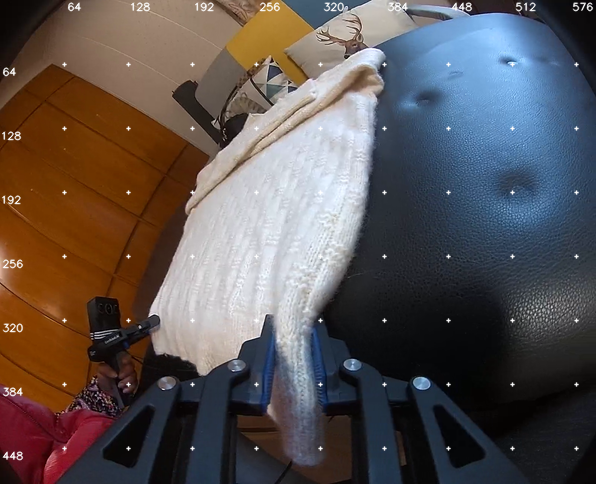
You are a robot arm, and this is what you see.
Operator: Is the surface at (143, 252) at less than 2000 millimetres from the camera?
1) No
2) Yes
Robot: 2
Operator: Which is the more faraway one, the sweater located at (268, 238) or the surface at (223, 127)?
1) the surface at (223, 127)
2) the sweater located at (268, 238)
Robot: 1
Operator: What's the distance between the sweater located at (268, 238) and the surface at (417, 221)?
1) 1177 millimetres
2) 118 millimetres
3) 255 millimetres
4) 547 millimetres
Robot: 2
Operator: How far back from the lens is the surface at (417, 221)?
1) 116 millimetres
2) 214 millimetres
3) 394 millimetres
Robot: 1
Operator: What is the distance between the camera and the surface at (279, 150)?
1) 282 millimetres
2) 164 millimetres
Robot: 1
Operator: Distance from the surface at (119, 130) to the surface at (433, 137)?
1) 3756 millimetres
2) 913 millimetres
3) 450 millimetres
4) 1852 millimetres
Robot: 4
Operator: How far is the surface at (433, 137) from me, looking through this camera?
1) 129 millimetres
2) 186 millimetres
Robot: 1
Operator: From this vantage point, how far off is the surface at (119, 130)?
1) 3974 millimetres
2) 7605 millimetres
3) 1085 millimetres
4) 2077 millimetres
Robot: 3
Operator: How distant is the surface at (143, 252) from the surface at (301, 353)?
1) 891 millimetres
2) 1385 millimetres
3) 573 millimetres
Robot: 2
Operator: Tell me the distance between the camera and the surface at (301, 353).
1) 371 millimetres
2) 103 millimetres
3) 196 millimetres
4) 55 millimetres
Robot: 2
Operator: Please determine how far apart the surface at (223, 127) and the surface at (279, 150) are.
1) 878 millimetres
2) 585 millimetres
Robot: 1
